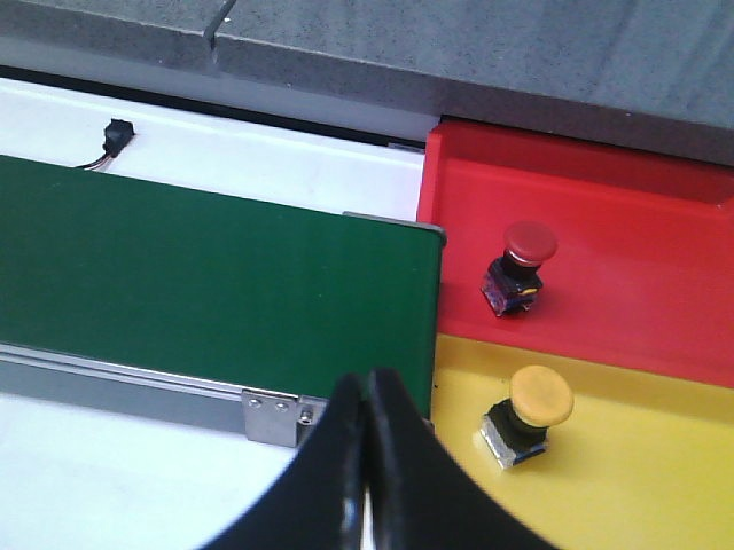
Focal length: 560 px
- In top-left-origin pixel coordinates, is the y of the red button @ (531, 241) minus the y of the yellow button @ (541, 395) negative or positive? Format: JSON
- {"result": "negative"}
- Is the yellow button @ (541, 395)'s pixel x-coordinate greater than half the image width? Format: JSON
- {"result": "yes"}
